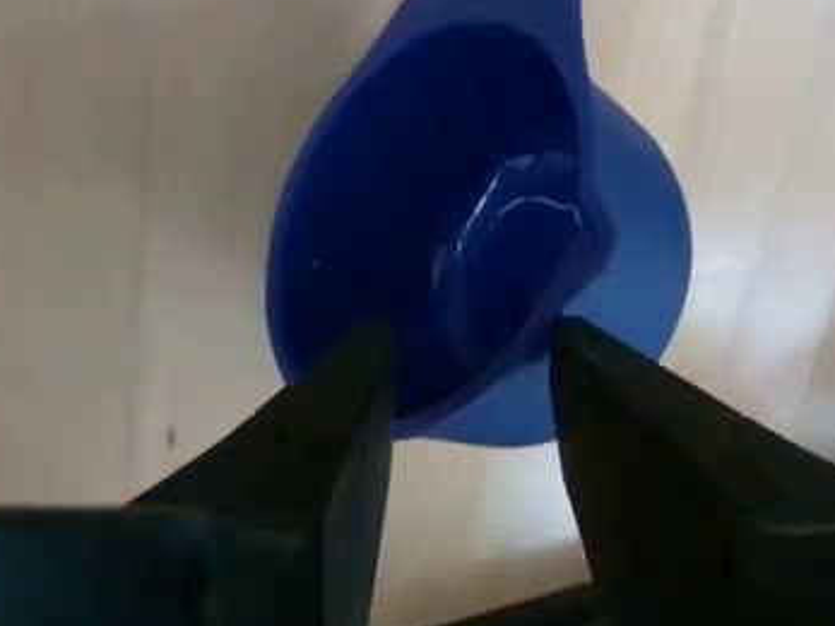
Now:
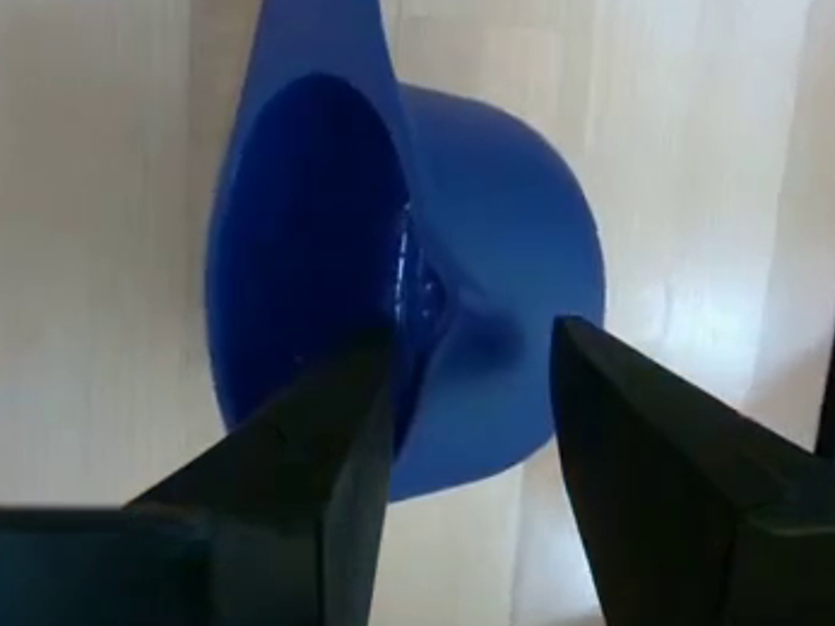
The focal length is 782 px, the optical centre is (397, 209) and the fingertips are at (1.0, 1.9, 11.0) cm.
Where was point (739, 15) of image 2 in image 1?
out of view
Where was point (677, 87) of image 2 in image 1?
[805, 29]
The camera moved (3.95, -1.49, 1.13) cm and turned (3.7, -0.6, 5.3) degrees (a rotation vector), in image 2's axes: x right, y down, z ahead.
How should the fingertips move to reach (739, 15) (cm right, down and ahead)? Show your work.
Same point in image 1: out of view, so can't triangulate
Depth by eye ≈ 22.1 cm
Right of the camera = (x - centre x) * depth / focal length = (739 - 397) * 22.1 / 782 = 9.7 cm
Down from the camera = (y - centre y) * depth / focal length = (15 - 209) * 22.1 / 782 = -5.5 cm
Offset = (right, down, depth) - fingertips = (9.7, -5.5, 22.1) - (1.0, 1.9, 11.0) = (8.7, -7.4, 11.1) cm
Between the fingers? no
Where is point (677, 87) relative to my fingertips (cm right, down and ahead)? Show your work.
Same point in image 1: (805, 29)
Lens distortion: small
Without the rotation = (805, 29) rotated by (-3.7, 0.6, -5.3) degrees = (794, 44)
Disparity in x = 794 - 677 = 117 px
Pixels from centre = 794 - 397 = 397 px
Depth = (focal length * move right - pixels from centre * move ahead) / disparity = (782 * 3.95 - 397 * 1.13) / 117 = (3088.9 - 448.61) / 117 = 2640.29 / 117 = 22.6 cm
Right of the camera = (x - centre x) * depth / focal length = (677 - 397) * 22.6 / 782 = 8.1 cm
Down from the camera = (y - centre y) * depth / focal length = (87 - 209) * 22.6 / 782 = -3.5 cm
Offset = (right, down, depth) - fingertips = (8.1, -3.5, 22.6) - (1.0, 1.9, 11.0) = (7.1, -5.4, 11.6) cm
Between the fingers? no
